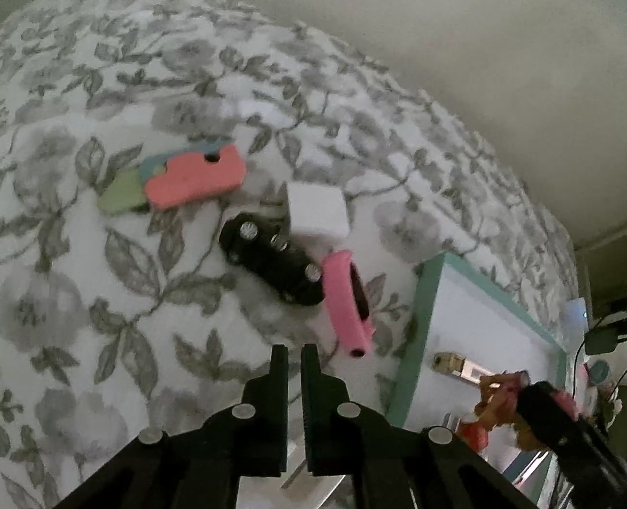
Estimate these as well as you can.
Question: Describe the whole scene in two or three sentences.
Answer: A black gripper reaches over a surface covered with a grey and white floral cloth. Several small items lie on it, including a dark toy car, a white block, a pink band and some flat coloured pieces. To the right is a green-rimmed tray with a few small things in or above it.

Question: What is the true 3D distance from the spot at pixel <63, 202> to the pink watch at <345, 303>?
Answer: About 8.0 inches

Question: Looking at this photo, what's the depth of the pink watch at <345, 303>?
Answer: About 6.3 inches

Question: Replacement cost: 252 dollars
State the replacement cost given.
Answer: 252 dollars

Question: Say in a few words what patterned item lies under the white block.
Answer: A floral cloth

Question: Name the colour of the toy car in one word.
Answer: Black

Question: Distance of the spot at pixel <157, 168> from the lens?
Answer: About 6.7 inches

